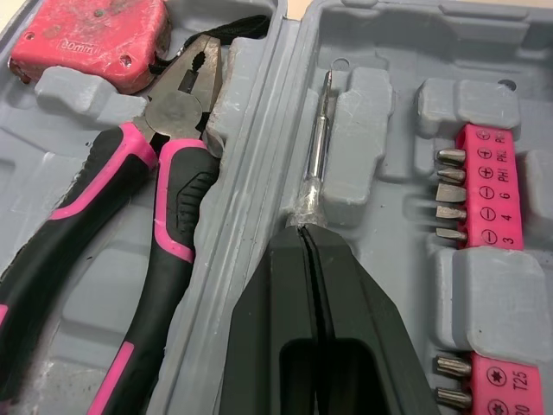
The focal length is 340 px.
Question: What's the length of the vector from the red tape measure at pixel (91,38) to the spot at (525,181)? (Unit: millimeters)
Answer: 178 millimeters

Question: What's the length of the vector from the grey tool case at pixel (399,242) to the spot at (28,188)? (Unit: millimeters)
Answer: 135 millimeters

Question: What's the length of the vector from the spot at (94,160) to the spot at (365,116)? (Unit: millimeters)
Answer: 99 millimeters

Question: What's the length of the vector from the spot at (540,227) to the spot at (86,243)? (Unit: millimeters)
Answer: 149 millimeters

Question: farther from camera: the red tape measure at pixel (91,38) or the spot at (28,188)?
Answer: the red tape measure at pixel (91,38)

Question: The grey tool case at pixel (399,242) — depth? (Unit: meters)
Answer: 0.115 meters

